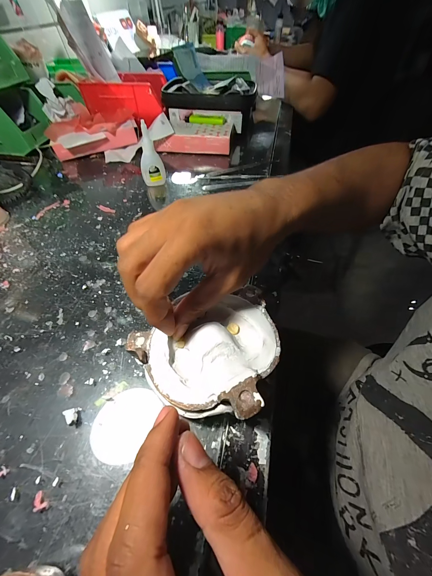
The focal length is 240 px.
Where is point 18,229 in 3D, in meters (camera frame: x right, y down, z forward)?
(-0.265, -0.078, 0.315)

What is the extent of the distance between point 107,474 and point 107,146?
513 millimetres

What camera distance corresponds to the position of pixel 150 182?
378mm

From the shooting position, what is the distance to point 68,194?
1.210 ft

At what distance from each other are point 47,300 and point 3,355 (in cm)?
6.0

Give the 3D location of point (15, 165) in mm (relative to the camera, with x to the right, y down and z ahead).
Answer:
(-367, -223, 431)

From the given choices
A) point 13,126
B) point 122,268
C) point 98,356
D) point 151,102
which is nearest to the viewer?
point 122,268

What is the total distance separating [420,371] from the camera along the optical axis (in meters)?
0.22

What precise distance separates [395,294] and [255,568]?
1316mm

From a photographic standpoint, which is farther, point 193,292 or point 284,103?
point 284,103

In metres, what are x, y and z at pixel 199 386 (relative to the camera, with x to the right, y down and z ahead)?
(-0.011, 0.067, 0.160)

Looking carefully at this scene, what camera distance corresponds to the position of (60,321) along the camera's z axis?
22.8cm

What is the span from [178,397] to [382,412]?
227 millimetres

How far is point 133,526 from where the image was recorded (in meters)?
0.08

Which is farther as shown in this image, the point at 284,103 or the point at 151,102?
the point at 284,103

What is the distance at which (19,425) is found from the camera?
6.80 inches

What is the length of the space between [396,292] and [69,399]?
4.399 ft

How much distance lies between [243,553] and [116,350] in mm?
161

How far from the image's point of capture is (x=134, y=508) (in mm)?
81

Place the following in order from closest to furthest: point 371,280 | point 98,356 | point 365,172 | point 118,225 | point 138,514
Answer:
1. point 138,514
2. point 98,356
3. point 365,172
4. point 118,225
5. point 371,280

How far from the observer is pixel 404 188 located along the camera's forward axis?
255 millimetres

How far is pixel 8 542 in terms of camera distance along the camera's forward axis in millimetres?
135

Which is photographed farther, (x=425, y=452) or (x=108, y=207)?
(x=108, y=207)
